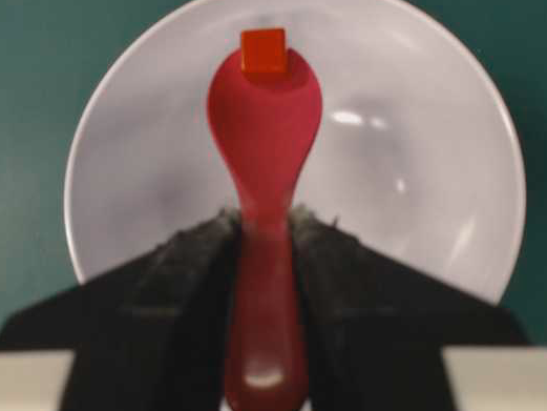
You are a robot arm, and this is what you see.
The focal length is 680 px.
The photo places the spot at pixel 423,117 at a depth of 0.27 meters.
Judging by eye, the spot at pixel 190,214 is 0.28 meters from the camera.
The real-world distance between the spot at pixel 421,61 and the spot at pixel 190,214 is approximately 0.11 meters.
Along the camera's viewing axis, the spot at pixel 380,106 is 0.28 meters out.
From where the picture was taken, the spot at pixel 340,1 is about 0.26 meters away.
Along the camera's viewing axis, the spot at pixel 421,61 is 0.26 meters out.
